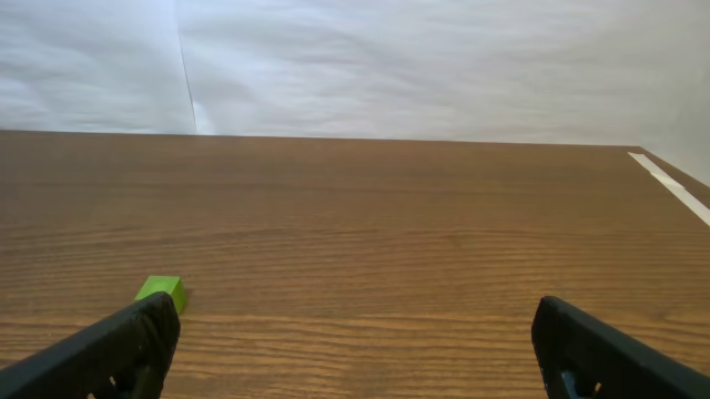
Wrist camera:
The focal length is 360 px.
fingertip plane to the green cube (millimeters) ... 160
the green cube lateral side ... left
